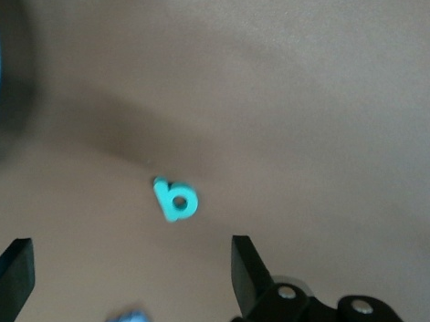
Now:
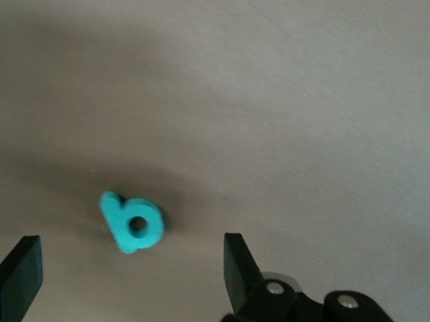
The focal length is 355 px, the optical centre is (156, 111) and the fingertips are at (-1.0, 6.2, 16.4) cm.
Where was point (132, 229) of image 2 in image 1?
[175, 205]
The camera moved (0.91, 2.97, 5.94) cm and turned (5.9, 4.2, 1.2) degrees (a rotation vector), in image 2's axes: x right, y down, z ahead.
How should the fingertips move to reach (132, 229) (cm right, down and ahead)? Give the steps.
Same point in image 1: (175, 205)
Lens distortion: small
Without the rotation = (175, 205) rotated by (-5.9, -4.2, -1.2) degrees = (152, 245)
Disparity in x = 152 - 132 = 20 px
Pixels from centre = 152 - 156 = -4 px
Depth = (focal length · move right - pixels from centre · move ahead) / disparity = (355 · 0.91 - (-4) · 5.94) / 20 = (323.05 - (-23.76)) / 20 = 346.81 / 20 = 17.3 cm
Right of the camera = (x - centre x) · depth / focal length = (132 - 156) · 17.3 / 355 = -1.2 cm
Down from the camera = (y - centre y) · depth / focal length = (229 - 111) · 17.3 / 355 = 5.8 cm
Offset = (right, down, depth) - fingertips = (-1.2, 5.8, 17.3) - (-1.0, 6.2, 16.4) = (-0.2, -0.4, 0.9) cm
Between the fingers? maybe
